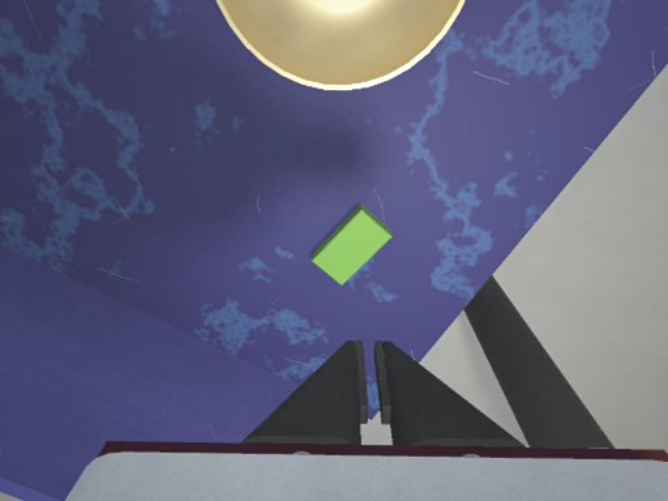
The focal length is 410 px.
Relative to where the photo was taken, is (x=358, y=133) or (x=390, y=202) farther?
(x=390, y=202)

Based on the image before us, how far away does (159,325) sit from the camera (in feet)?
2.043

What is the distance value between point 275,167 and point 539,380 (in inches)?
18.67

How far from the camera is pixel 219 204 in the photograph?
1.229 ft

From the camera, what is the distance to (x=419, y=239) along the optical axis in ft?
1.249

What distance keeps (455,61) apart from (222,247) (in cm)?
25.8

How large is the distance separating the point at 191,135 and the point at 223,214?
2.92 inches

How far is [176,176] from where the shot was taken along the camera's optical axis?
366mm

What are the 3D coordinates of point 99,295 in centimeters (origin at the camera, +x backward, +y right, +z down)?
(-61.0, -34.9, 6.7)

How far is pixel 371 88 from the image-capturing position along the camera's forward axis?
33.1cm

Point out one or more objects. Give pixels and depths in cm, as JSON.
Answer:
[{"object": "block", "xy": [351, 244], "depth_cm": 36.4}]

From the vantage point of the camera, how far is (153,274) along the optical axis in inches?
15.98

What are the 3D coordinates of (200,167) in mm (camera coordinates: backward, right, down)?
(-362, -118, -73)

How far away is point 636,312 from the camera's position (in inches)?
42.72

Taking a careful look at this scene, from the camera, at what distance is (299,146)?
35.1 cm

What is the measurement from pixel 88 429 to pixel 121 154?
0.990ft

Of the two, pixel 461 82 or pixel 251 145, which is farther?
pixel 251 145

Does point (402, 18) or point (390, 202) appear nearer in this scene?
point (402, 18)
